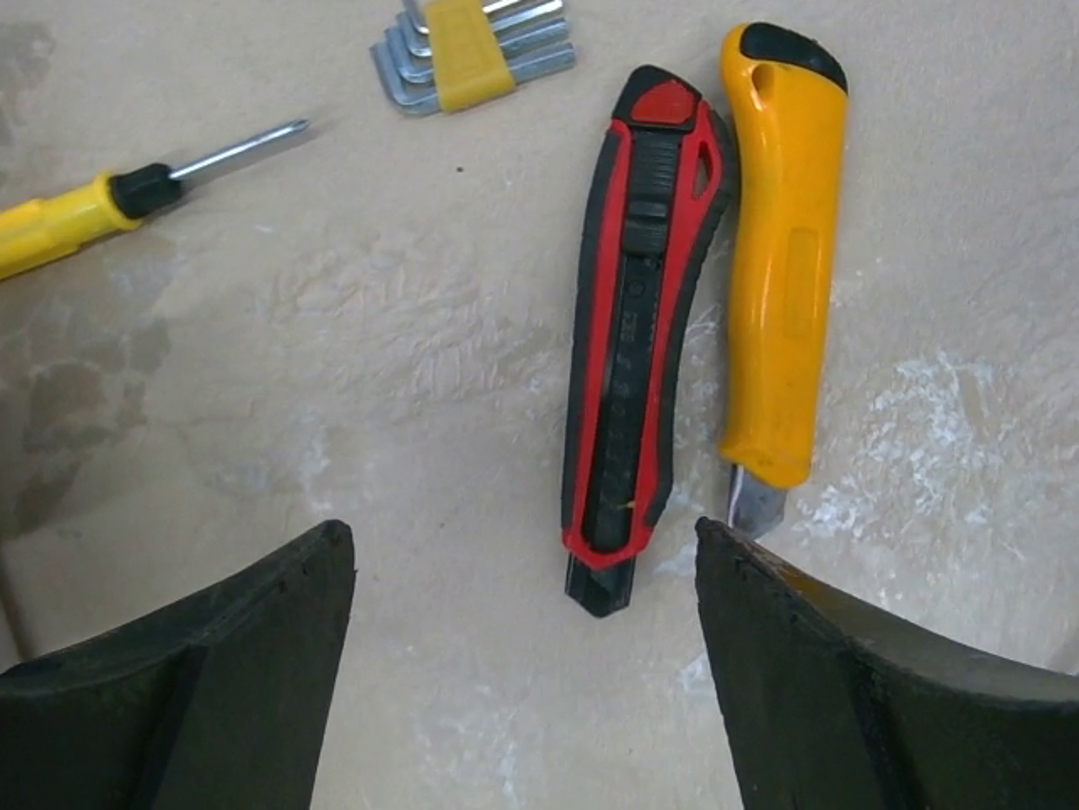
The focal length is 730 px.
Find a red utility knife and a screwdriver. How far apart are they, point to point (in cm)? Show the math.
Red utility knife: at (665, 169), depth ≈ 20.6 cm
Screwdriver: at (29, 235), depth ≈ 23.2 cm
Offset across the image ≈ 19.9 cm
Depth offset = 23.2 - 20.6 = 2.6 cm
Distance = √(offset across the image² + depth offset²) = √(19.9² + 2.6²) = 20.1 cm
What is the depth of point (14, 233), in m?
0.232
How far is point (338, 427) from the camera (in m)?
0.241
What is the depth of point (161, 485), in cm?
25.0
